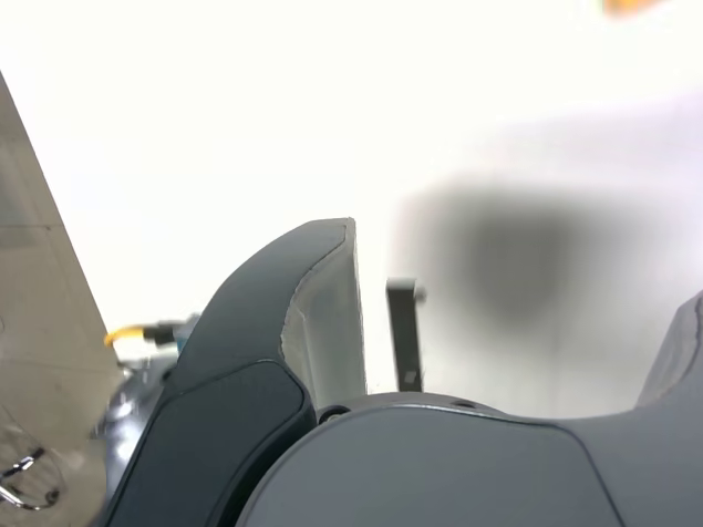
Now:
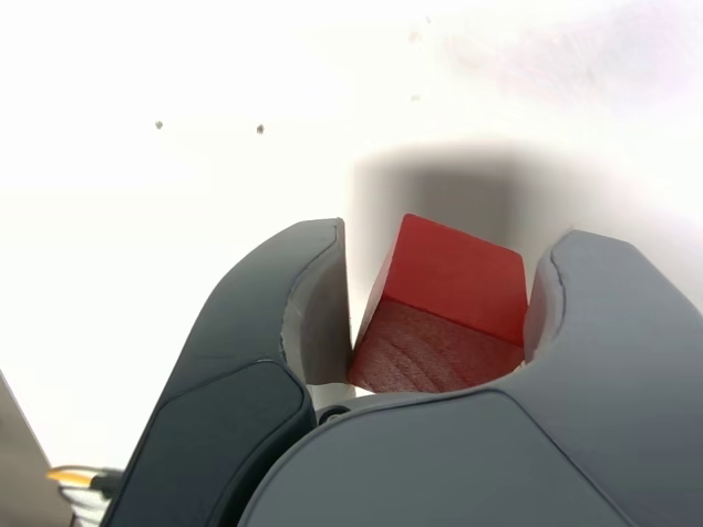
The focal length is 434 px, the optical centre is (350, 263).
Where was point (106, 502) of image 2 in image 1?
[162, 352]
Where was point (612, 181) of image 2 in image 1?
out of view
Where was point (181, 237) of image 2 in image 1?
out of view
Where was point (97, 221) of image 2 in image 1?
out of view
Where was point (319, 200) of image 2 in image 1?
out of view
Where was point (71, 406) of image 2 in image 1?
[122, 230]
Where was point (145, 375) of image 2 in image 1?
[192, 154]
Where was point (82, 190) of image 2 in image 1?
out of view
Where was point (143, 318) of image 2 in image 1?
[185, 60]
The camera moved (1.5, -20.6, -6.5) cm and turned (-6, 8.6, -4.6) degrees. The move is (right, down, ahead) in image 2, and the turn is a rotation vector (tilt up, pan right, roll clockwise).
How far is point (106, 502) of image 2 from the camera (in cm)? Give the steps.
In image 1: (162, 352)
Lens distortion: small
Without the rotation = (162, 352) rotated by (6, -8.6, 4.6) degrees = (77, 292)
Disparity in y = 292 - 502 = -210 px
Pixels from centre = 292 - 263 = 29 px
Depth = (focal length * move down - pixels from centre * move ahead) / disparity = (434 * (-20.6) - 29 * (-6.5)) / (-210) = (-8940.4 - (-188.5)) / (-210) = -8751.9 / (-210) = 41.7 cm
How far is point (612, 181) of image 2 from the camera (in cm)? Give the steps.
In image 1: out of view, so can't triangulate
Estimated depth: about 20.1 cm
